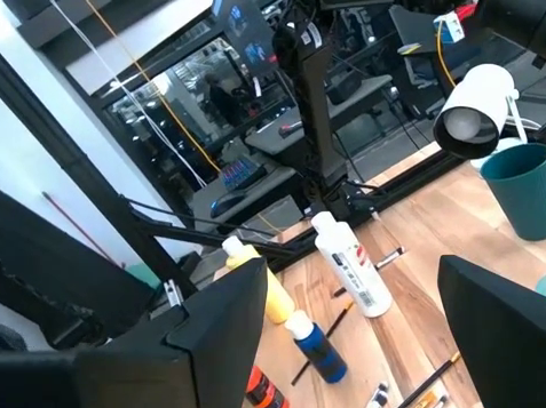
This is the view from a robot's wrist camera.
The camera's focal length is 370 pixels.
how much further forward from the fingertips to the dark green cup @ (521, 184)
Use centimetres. 31.5 cm
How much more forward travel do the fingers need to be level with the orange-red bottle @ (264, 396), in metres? 0.231 m
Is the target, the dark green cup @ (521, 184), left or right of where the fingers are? Right
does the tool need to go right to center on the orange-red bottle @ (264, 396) No
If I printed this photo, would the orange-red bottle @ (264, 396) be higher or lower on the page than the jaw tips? Lower
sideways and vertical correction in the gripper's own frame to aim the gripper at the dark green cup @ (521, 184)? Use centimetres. 21.8 cm right / 7.3 cm down
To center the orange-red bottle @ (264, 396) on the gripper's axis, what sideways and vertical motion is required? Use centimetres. 8.1 cm left / 30.8 cm down
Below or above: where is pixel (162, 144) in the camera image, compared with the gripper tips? Above
